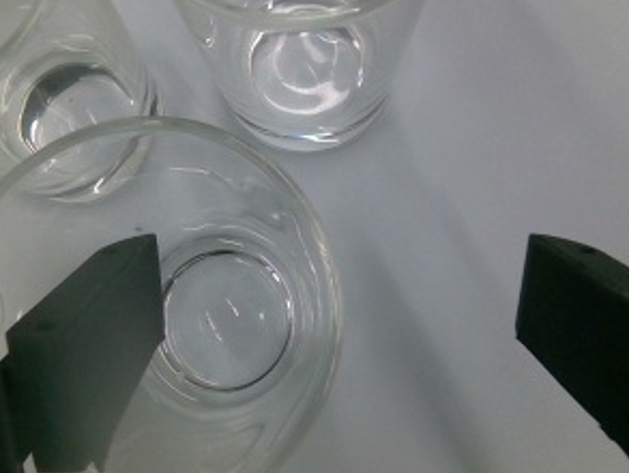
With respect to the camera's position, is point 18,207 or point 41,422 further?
point 18,207

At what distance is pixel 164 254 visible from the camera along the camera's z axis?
171 millimetres

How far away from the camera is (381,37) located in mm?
165

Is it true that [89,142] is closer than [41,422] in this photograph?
No

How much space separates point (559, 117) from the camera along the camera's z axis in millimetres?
179

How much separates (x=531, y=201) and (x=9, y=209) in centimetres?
19.7

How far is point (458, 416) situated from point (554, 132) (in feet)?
0.359

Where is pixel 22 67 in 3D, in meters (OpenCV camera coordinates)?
(-0.115, -0.066, 0.177)

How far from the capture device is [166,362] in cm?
16.3

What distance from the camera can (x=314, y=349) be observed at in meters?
0.163

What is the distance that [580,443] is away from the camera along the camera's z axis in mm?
155

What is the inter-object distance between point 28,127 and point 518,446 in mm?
211

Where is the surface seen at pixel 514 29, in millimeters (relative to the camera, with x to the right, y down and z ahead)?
(79, -83, 187)

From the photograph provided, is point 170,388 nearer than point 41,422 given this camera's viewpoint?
No

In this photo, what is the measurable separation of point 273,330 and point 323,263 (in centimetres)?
2.9

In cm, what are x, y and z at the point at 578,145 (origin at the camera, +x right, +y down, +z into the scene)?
(9.8, -3.4, 17.6)

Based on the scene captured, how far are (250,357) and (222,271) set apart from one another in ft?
0.105

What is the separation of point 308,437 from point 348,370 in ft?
0.085

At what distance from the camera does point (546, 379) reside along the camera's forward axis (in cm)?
16.0

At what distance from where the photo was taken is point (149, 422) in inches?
6.25

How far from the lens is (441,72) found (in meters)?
0.184
